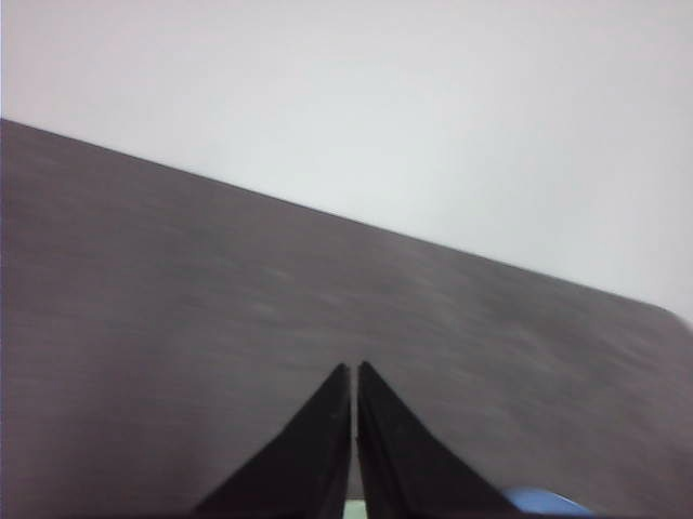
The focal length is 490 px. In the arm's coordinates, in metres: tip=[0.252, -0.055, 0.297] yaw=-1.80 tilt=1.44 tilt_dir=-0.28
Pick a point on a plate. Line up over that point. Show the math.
Plate: pixel (546, 501)
Where the gripper would land: below the picture
Gap right in the picture: about 0.298 m
Gap up in the picture: about 0.210 m
Picture right, in the arm's axes = (cos(yaw), sin(yaw)) = (cos(-1.80), sin(-1.80)) = (-0.227, -0.974)
Picture up, in the arm's axes = (-sin(yaw), cos(yaw)) = (0.974, -0.227)
Move = gap right * picture right + gap up * picture up = 0.298 * (-0.227, -0.974) + 0.210 * (0.974, -0.227) = (0.137, -0.338) m
Goal = tip + move = (0.252, -0.055) + (0.137, -0.338) = (0.389, -0.393) m
Length of the move = sqrt(0.137^2 + (-0.338)^2) = 0.365 m
Lined up before moving (within 0.02 m)? 0.365 >= 0.02, so no
